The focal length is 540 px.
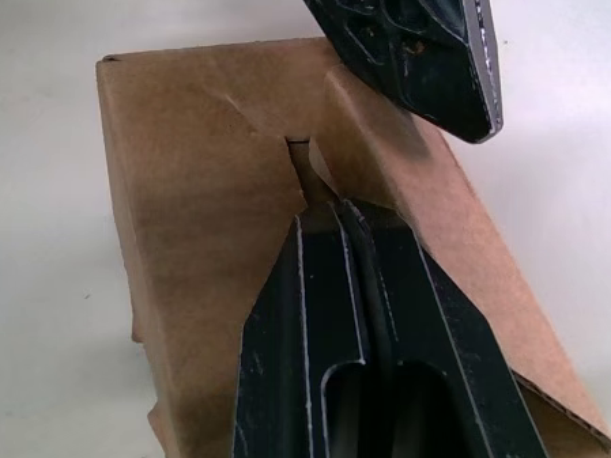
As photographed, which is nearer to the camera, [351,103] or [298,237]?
[298,237]

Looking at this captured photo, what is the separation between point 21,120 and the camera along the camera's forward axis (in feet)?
0.517

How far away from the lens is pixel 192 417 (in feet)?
0.267

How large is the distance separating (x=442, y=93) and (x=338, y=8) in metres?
0.028

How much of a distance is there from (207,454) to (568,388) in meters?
0.061

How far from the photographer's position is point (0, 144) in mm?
153

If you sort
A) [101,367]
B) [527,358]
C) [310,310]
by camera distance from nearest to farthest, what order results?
[310,310]
[527,358]
[101,367]

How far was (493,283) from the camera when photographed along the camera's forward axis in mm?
99

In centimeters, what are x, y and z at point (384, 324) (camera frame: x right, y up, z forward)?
(0.9, -1.1, 6.4)

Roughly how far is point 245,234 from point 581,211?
14.1cm

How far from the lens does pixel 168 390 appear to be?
0.276ft

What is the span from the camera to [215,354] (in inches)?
3.43

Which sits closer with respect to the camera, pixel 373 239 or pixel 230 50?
pixel 373 239

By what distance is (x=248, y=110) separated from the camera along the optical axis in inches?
4.43

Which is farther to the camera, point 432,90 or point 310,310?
point 432,90

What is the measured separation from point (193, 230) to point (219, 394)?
3.0cm

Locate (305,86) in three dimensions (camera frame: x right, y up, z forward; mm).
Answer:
(0, 32, 118)

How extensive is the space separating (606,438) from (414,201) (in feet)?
0.166

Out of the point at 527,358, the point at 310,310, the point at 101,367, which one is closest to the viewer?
the point at 310,310

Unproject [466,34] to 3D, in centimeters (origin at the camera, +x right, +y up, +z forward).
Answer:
(3.0, 3.7, 9.9)

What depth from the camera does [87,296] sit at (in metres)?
0.138

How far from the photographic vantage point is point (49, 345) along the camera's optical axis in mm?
132

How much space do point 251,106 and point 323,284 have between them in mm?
57
